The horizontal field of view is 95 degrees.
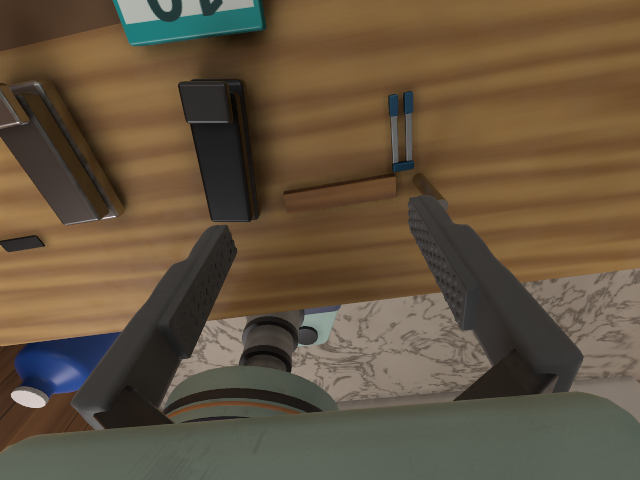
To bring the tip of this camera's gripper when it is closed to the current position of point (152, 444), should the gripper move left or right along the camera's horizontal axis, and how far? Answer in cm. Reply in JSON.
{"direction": "left", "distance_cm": 2.2}

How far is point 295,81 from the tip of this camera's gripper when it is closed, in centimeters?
24.2

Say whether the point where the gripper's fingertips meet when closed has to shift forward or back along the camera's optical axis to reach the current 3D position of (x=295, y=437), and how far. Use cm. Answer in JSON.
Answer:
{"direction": "back", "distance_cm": 9.8}

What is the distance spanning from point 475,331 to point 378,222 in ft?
1.066

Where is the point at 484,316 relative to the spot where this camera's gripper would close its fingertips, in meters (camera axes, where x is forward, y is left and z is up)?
(-0.060, -0.042, -0.026)

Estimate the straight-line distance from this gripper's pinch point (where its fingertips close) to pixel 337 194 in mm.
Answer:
237

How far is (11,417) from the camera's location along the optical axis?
120.6 centimetres

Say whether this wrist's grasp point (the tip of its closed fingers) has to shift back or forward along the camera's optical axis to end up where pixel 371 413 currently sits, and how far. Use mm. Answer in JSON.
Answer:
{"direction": "back", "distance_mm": 96}

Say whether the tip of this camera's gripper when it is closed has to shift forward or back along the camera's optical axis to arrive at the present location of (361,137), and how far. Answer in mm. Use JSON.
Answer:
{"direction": "forward", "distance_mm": 208}

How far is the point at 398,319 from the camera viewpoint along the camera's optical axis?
4.950ft

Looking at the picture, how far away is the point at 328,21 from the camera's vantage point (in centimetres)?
28.6

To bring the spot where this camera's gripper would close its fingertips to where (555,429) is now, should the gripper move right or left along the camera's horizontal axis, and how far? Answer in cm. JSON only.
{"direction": "right", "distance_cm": 2.7}

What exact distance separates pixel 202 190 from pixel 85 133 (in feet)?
0.461

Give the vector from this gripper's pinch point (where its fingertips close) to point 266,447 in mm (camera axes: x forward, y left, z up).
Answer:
(-98, 6, -32)

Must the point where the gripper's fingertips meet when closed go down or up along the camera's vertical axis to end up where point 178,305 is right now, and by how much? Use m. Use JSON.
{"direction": "down", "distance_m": 0.026}

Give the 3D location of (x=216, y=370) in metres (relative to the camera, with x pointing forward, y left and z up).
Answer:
(0.494, 0.173, -0.219)

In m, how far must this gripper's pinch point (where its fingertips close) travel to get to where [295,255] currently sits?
0.300

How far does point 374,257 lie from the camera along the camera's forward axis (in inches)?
16.99

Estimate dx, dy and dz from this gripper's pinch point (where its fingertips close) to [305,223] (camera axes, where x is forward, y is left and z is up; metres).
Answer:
(0.268, 0.019, 0.016)

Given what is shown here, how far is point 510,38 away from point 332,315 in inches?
40.10
